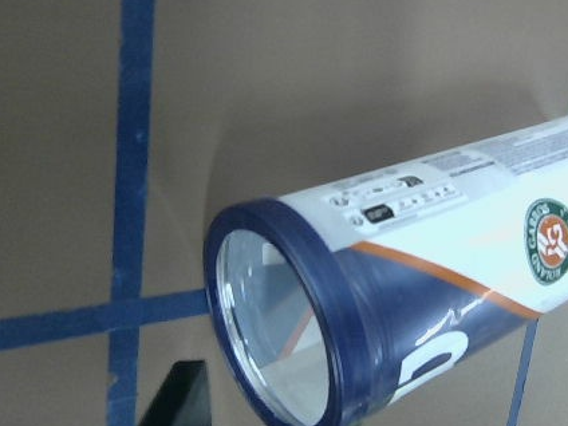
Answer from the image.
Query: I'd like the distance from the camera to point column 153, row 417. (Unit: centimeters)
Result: 12.0 centimeters
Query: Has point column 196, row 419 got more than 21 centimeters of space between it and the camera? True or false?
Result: False
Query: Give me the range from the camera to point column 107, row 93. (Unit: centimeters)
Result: 18.9 centimeters
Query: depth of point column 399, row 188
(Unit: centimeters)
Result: 19.8 centimeters
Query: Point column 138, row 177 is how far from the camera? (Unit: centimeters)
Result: 20.0 centimeters
